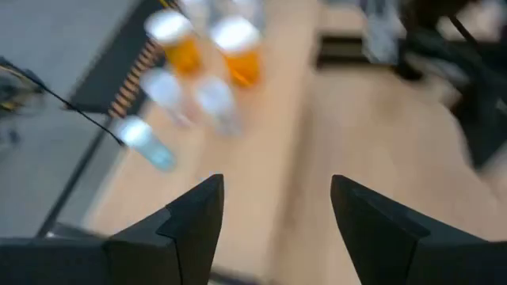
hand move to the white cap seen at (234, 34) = 32 mm to the left; 73 mm up; 192 mm forward
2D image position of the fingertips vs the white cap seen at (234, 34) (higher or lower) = lower
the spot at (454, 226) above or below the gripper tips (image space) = below
